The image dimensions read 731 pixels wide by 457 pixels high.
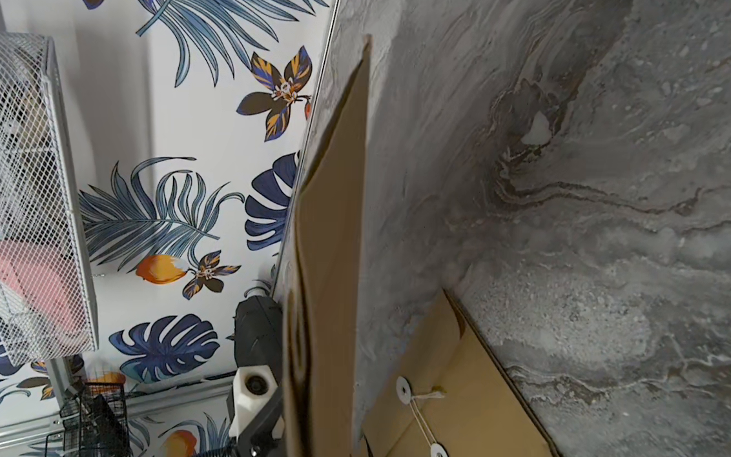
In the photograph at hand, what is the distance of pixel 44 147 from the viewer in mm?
363

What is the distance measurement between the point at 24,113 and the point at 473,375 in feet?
1.43

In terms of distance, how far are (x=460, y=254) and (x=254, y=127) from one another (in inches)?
15.14

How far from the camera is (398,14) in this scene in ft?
1.37

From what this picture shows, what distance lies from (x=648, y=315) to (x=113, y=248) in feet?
2.20

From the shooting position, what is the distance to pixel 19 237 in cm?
43.5

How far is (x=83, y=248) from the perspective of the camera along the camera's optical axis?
460 mm

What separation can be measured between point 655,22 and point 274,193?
0.57m

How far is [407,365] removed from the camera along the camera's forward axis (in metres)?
0.44

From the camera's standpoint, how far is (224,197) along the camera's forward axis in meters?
0.68

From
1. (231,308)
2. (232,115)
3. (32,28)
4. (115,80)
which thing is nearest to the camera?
(32,28)

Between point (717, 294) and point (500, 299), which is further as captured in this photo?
point (500, 299)

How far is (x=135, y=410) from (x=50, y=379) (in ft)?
0.81

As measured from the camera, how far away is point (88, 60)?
18.02 inches

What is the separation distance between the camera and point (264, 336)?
2.266 feet

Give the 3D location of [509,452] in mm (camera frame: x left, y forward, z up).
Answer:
(-102, 337, -153)

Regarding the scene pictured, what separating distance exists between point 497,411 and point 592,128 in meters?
0.20

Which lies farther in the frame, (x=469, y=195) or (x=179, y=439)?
(x=179, y=439)

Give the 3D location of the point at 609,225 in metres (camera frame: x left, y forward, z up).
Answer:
(-0.133, 0.267, 0.001)

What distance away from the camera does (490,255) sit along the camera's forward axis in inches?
13.50

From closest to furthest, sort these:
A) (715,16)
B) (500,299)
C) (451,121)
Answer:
(715,16)
(500,299)
(451,121)

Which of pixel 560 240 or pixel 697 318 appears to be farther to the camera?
pixel 560 240

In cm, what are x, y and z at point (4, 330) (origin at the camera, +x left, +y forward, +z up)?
(48.0, 50.7, -12.8)
